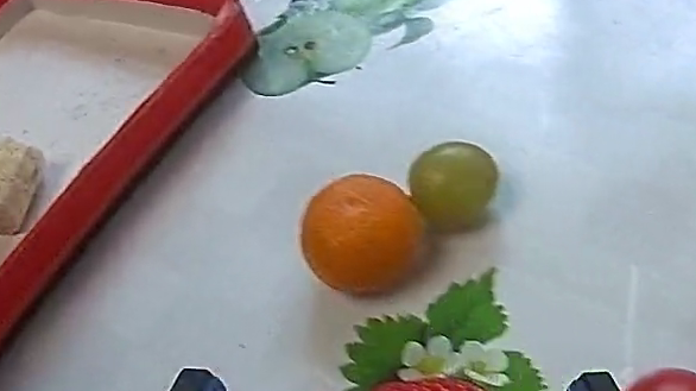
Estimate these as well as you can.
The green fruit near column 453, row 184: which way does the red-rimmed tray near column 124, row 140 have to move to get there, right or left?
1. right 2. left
1
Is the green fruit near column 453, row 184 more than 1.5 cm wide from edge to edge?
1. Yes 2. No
1
